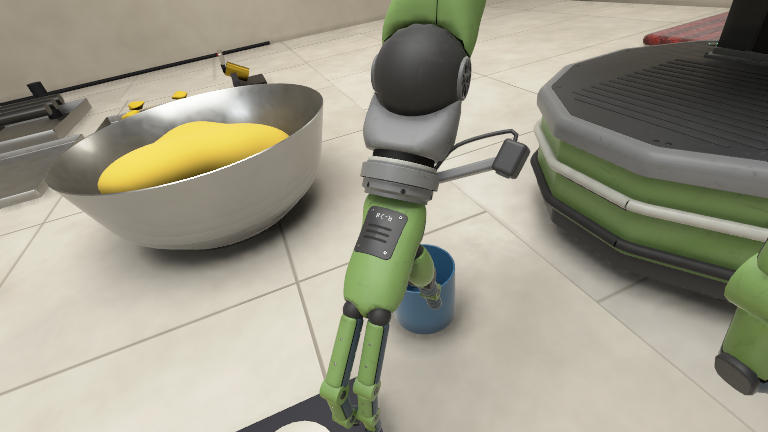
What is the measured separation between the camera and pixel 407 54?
0.887 feet

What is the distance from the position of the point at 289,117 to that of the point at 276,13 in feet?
9.13

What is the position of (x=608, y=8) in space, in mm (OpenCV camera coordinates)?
(1529, -1413, 2521)

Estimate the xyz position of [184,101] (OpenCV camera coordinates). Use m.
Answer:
(-0.546, -0.313, 1.013)

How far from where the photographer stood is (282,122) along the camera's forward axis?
1.03 meters

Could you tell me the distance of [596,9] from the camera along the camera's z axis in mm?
2550

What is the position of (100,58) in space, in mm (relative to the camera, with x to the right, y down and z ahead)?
(-2262, -1256, 2953)

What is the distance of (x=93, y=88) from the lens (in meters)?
2.83

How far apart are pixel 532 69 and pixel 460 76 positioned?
1.64 metres

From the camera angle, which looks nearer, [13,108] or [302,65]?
[13,108]

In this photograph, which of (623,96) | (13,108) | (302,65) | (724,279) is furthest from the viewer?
(302,65)

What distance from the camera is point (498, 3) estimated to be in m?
3.38

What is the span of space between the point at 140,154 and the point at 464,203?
643mm

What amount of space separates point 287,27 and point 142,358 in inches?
133.40

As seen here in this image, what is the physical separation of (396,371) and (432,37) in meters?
0.42

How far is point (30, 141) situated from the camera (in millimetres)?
1578

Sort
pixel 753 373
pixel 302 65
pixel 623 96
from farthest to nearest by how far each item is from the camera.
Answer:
pixel 302 65 > pixel 623 96 > pixel 753 373

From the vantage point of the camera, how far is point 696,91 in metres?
0.63

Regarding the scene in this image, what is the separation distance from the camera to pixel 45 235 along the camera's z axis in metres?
0.96

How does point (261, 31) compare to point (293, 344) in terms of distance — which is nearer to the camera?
point (293, 344)

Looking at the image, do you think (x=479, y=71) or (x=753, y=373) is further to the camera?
(x=479, y=71)

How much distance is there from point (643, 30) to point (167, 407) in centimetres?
252.5

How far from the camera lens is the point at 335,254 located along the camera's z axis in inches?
28.68
